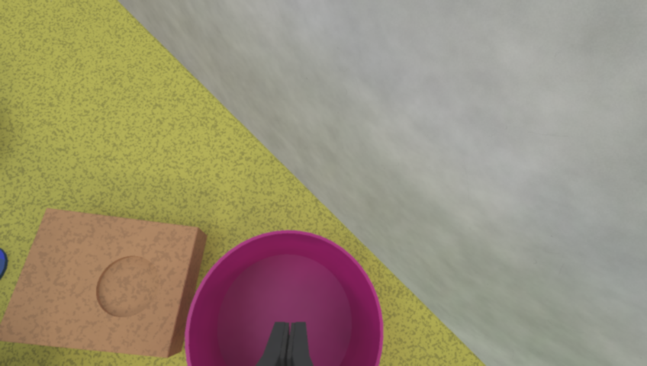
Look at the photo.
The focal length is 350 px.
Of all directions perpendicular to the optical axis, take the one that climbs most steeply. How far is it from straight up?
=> Approximately 69 degrees.
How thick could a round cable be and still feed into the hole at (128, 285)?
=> Approximately 3.3 cm.
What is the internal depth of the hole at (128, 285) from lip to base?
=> Approximately 0.3 cm.
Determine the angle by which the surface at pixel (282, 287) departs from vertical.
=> Approximately 90 degrees.
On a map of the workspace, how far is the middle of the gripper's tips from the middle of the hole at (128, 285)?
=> Approximately 9.2 cm.
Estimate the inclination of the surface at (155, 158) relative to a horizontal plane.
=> Approximately 0 degrees.
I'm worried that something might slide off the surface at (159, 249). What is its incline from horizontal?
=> Approximately 0 degrees.
